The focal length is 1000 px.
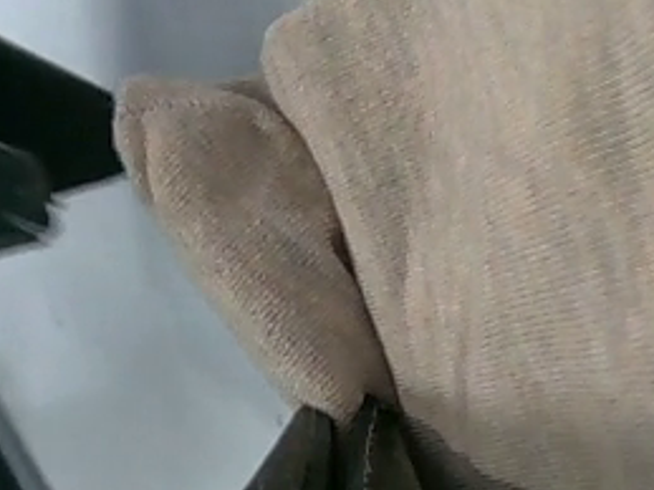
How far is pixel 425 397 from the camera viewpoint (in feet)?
0.411

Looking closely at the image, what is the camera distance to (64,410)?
1.147 ft

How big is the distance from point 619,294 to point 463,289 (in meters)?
0.025

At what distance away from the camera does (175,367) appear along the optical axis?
0.788ft

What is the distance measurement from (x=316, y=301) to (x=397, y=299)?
0.049ft

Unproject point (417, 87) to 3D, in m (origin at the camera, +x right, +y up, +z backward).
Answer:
(0.011, 0.019, -0.121)

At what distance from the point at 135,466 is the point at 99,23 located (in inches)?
4.78

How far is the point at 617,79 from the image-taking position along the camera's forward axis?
0.090 meters

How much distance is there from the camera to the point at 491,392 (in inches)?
4.42

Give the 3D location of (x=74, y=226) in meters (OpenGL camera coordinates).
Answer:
(-0.075, 0.005, -0.301)

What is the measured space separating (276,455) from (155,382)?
0.141 m

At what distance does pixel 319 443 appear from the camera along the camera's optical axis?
0.407 ft

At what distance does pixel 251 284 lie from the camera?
0.469 feet

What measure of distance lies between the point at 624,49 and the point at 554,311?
2.8cm

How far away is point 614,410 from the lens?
0.314ft

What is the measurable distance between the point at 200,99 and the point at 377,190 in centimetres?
3.3

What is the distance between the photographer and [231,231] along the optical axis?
145 mm

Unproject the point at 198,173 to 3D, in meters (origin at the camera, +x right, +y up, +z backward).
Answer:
(-0.018, 0.010, -0.144)
